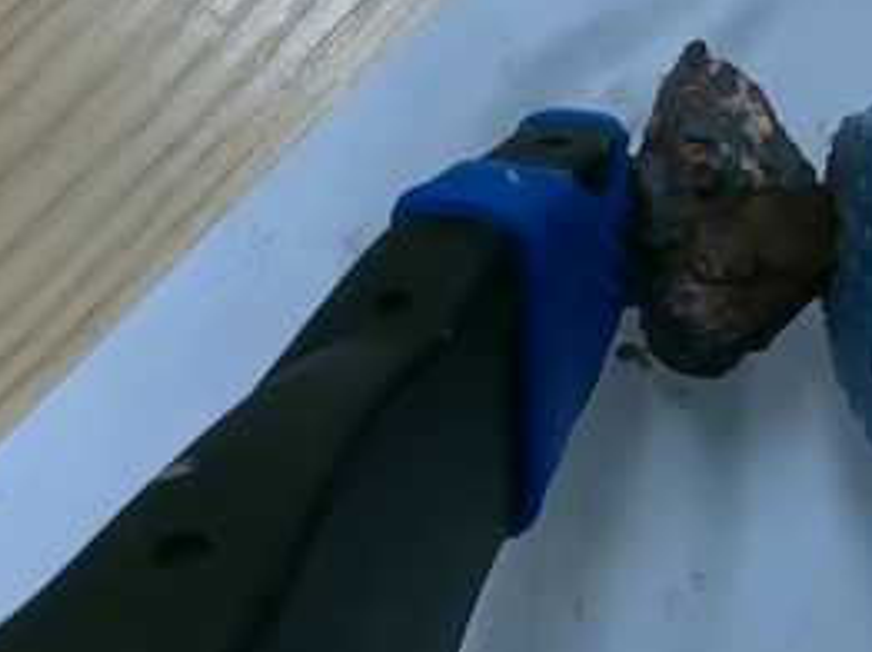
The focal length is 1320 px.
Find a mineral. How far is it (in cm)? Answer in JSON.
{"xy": [720, 204], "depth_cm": 13.0}
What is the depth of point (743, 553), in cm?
12.6
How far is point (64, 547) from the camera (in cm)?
12.3
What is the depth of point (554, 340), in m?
0.118
